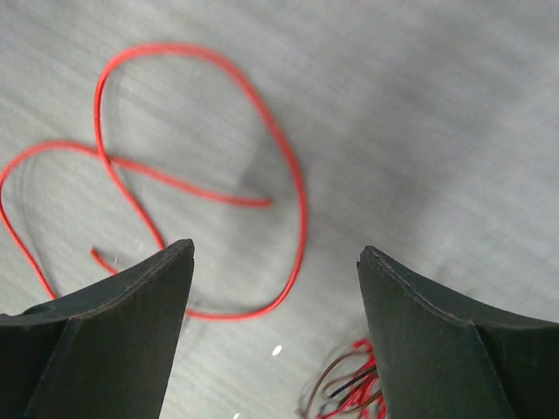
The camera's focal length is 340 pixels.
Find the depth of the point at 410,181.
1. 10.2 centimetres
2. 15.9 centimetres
2.

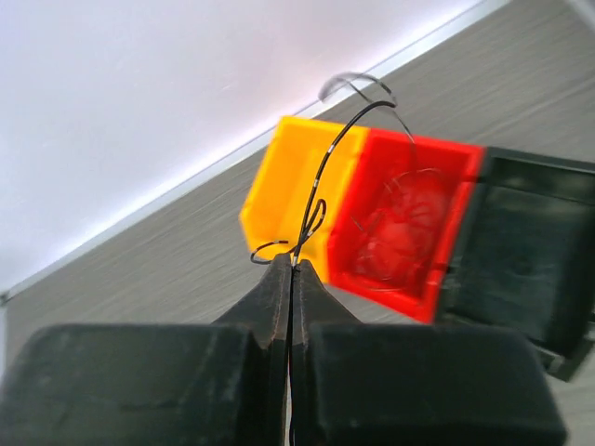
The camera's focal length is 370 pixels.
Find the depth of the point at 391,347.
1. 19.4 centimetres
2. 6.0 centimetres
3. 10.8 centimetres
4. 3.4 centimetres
4.

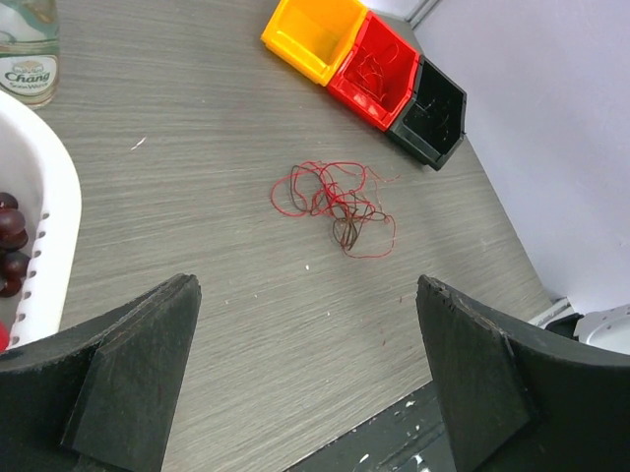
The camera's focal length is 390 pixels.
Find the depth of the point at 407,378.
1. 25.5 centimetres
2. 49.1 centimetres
2.

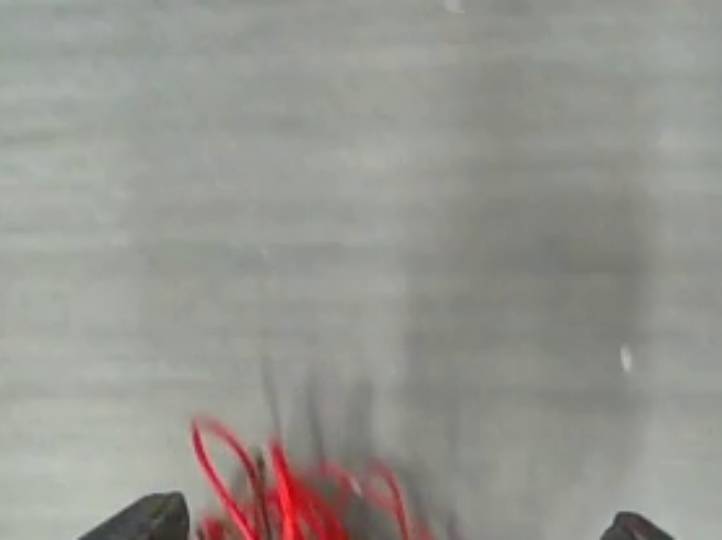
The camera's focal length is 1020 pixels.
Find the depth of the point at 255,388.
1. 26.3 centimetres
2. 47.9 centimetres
1.

